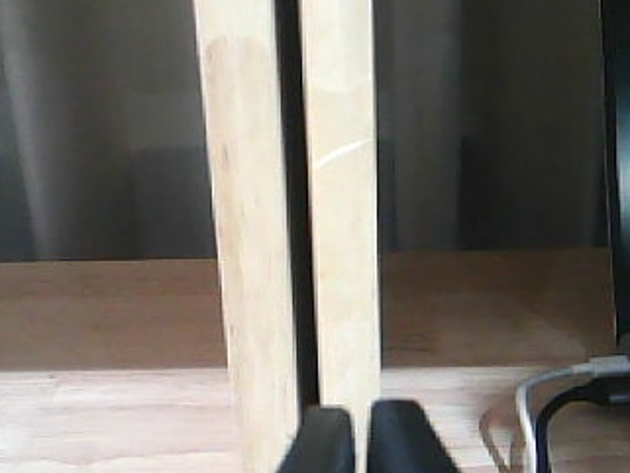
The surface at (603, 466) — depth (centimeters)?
39.2 cm

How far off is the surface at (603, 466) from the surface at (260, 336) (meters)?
0.207 m

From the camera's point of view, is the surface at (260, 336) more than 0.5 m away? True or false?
False

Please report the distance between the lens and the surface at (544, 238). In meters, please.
0.647 m

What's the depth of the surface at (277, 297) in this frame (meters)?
0.243 m

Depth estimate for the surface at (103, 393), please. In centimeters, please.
46.6 cm

